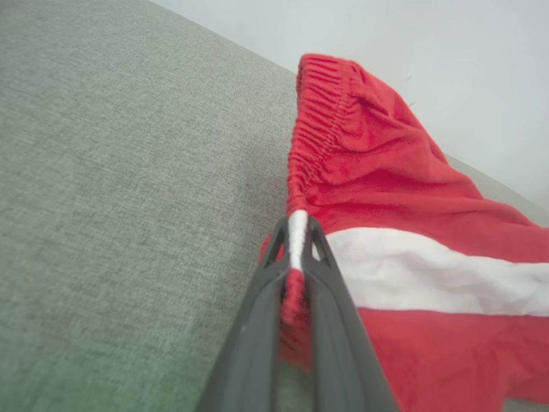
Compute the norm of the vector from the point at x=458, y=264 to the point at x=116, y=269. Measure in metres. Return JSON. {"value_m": 0.140}
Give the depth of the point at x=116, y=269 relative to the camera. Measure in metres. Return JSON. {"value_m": 0.102}
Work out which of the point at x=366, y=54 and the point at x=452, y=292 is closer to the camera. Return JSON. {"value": "point at x=452, y=292"}
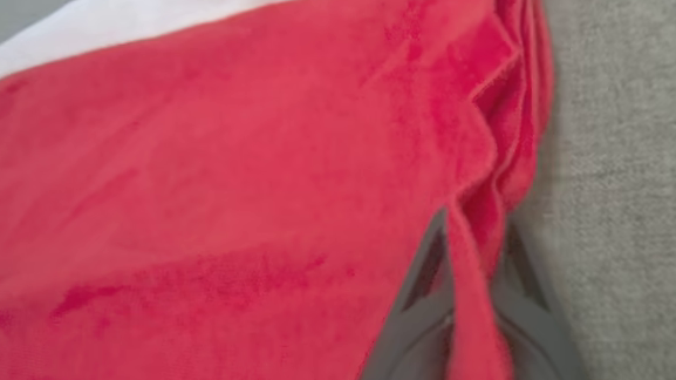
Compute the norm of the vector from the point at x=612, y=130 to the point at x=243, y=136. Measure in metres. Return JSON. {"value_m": 0.092}
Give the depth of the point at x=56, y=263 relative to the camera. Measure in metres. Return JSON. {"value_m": 0.166}
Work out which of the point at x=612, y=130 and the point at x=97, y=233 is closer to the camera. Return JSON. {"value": "point at x=612, y=130"}
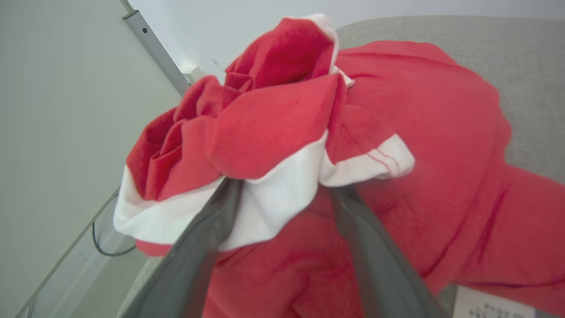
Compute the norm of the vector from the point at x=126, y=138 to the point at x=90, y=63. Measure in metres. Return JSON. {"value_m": 0.198}
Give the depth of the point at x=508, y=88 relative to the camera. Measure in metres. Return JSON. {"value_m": 0.154}
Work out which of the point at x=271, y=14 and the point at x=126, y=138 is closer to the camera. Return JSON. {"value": "point at x=271, y=14"}
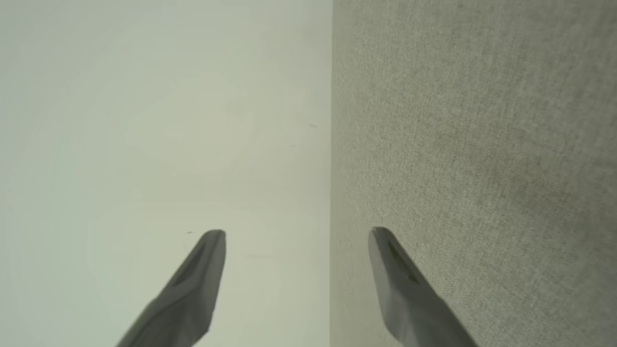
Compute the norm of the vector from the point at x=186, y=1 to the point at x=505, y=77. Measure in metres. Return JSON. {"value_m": 0.450}
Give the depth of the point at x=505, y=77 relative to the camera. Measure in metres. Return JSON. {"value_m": 0.138}
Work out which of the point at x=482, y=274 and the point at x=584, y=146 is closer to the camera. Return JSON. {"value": "point at x=584, y=146"}
